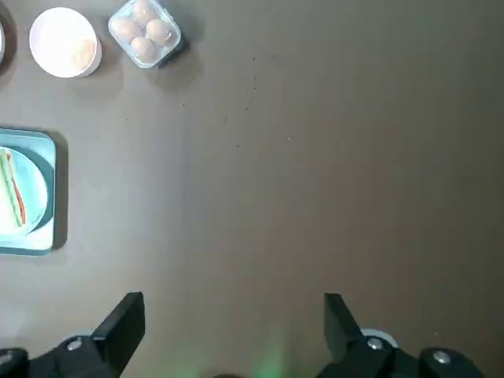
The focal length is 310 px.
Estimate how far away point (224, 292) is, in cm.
64.3
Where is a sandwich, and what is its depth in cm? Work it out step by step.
Pixel: (12, 212)
Opposite edges: (13, 160), (13, 230)
Apparent size = 230 - 160 = 70 px
True size ≈ 13.5 cm
Distance = focal length × true size / apparent size = 310 × 13.5 / 70 = 59.8 cm
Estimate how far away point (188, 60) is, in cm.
58.7
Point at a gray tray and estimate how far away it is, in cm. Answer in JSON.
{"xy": [35, 145], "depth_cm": 59.4}
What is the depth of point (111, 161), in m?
0.608
